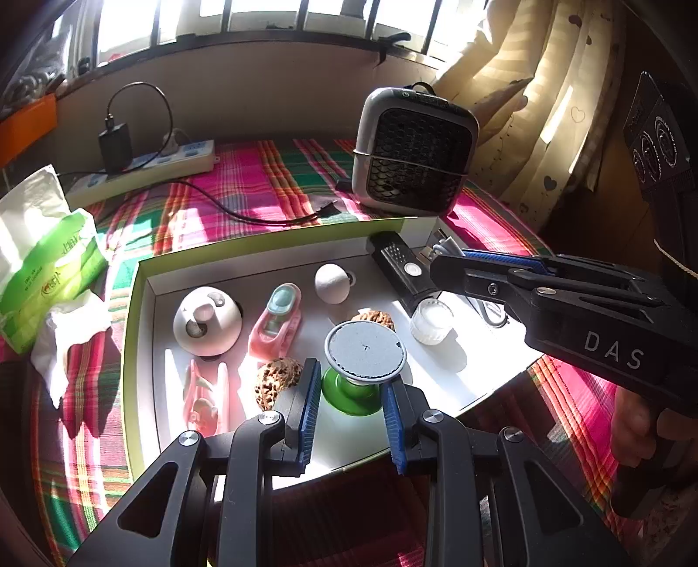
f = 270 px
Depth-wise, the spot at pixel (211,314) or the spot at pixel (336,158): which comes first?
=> the spot at pixel (211,314)
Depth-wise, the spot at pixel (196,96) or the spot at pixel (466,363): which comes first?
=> the spot at pixel (466,363)
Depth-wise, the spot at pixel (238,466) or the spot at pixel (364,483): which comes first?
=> the spot at pixel (238,466)
